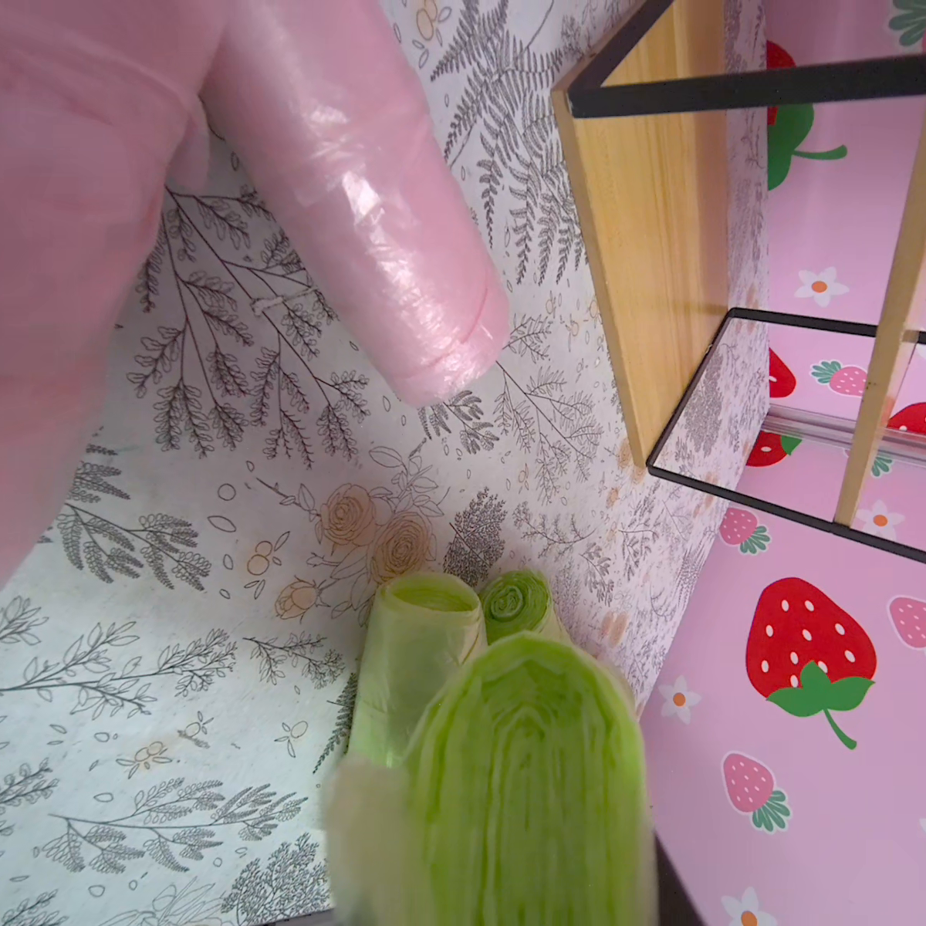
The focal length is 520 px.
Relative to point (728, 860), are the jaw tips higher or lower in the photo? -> higher
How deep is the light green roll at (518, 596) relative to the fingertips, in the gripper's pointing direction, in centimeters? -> 18.6 centimeters
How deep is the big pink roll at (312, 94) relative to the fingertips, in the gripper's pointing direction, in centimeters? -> 9.5 centimeters
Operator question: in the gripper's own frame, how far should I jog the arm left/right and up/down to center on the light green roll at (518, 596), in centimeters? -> left: 0.6 centimeters, down: 11.0 centimeters
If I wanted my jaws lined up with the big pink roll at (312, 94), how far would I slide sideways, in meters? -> left: 0.054 meters
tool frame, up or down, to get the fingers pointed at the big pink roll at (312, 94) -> up
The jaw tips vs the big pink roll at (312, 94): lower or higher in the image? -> lower
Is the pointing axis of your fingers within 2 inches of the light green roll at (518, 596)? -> no
